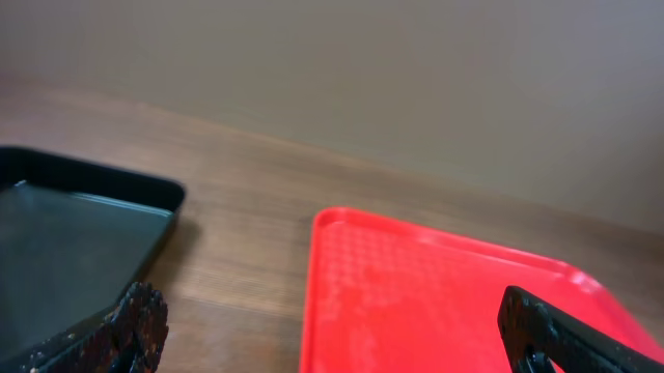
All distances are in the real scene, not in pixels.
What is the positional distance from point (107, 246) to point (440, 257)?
0.365 m

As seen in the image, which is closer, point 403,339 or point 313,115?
point 403,339

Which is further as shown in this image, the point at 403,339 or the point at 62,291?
the point at 403,339

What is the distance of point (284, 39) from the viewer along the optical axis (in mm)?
527

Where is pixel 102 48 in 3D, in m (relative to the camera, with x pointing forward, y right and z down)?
(0.528, -0.365, -0.221)

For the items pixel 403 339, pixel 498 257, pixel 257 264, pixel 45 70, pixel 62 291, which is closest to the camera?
pixel 62 291

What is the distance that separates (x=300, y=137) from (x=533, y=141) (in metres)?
0.434

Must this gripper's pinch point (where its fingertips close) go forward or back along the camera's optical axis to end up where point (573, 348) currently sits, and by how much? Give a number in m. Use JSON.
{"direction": "back", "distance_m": 0.029}

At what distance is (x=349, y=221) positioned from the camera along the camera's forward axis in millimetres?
435

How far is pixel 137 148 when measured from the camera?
45.3 cm

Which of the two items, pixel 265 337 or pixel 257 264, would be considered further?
pixel 257 264

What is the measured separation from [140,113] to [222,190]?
24.6 cm

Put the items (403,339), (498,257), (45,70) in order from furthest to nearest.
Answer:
(45,70) > (498,257) > (403,339)

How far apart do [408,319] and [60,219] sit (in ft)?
1.122

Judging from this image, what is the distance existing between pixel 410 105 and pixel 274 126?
0.241 metres

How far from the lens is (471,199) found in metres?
0.620

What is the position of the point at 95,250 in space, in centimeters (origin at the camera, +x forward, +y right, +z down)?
(29.2, -20.7, 5.5)

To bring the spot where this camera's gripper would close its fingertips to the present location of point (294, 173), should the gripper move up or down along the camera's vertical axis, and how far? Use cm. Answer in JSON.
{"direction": "up", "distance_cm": 5.5}

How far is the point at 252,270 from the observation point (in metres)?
0.326

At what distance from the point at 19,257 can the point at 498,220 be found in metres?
0.618

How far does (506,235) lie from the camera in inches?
21.11

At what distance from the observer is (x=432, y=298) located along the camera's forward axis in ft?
1.187

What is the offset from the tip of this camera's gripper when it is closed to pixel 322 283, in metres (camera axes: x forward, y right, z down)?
(0.241, -0.009, 0.062)

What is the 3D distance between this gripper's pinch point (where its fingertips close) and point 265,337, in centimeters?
20.2

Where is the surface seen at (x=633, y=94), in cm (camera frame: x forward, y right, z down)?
(58.4, 52.7, -16.3)

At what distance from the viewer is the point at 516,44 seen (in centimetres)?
53.8

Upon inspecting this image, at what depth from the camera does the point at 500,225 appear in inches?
22.16
